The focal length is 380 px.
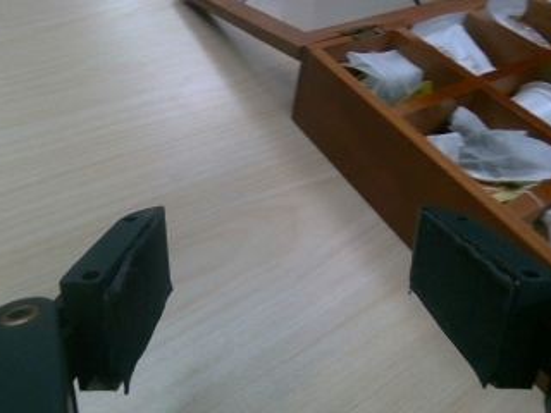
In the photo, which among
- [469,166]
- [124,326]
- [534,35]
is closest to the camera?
[124,326]

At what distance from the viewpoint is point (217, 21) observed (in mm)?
311

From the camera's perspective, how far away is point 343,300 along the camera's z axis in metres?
0.17

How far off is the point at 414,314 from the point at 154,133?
17.0cm

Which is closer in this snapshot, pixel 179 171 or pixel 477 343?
pixel 477 343

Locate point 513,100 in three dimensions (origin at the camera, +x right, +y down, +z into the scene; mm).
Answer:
(117, -52, 189)

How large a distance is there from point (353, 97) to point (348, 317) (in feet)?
0.34

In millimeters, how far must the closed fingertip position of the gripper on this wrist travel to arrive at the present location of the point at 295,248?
70

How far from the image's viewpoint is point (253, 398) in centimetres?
14.0

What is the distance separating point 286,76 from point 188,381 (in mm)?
212

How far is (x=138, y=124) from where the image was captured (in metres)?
0.22

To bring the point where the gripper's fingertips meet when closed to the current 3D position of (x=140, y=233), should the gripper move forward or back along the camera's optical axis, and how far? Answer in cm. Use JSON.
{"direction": "back", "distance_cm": 3.3}

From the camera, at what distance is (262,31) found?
0.751 ft

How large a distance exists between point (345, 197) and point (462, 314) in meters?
0.13

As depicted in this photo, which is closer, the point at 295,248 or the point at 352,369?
the point at 352,369

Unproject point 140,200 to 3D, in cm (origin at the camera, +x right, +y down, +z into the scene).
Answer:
(-7.0, -0.3, 18.9)

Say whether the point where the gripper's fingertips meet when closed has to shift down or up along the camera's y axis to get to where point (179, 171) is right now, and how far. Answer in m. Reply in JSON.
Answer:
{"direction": "up", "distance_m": 0.027}

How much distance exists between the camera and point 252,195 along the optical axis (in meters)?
0.20

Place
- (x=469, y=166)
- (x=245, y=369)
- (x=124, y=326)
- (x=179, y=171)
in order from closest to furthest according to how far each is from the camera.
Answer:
(x=124, y=326)
(x=245, y=369)
(x=469, y=166)
(x=179, y=171)

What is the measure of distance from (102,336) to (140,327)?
0.01 metres

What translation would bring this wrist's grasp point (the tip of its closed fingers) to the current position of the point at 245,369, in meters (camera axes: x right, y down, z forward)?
(-0.015, 0.056, 0.032)

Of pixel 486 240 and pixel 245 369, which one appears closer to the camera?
pixel 486 240

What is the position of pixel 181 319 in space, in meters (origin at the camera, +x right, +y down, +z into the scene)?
(-0.039, 0.047, 0.155)

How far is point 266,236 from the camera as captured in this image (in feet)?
0.61

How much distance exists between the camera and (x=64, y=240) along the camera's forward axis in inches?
6.68

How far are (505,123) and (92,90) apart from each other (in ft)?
0.79

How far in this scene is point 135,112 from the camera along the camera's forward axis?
229 mm
